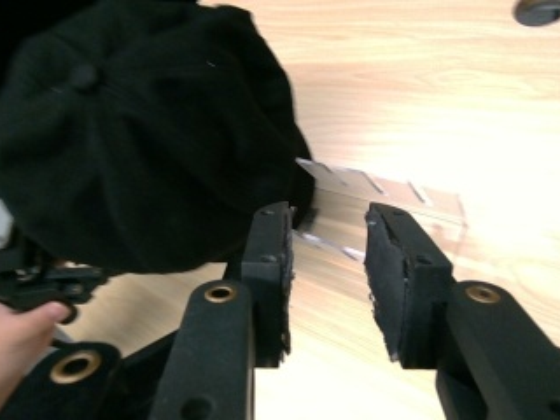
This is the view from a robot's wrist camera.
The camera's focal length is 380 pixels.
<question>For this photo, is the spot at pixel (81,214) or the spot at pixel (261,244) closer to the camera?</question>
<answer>The spot at pixel (261,244).</answer>
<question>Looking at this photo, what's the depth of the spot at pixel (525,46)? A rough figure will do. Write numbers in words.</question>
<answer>Three hundred forty-one millimetres.</answer>
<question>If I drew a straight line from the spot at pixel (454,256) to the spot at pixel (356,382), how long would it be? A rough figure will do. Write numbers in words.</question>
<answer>One hundred thirty-four millimetres.</answer>
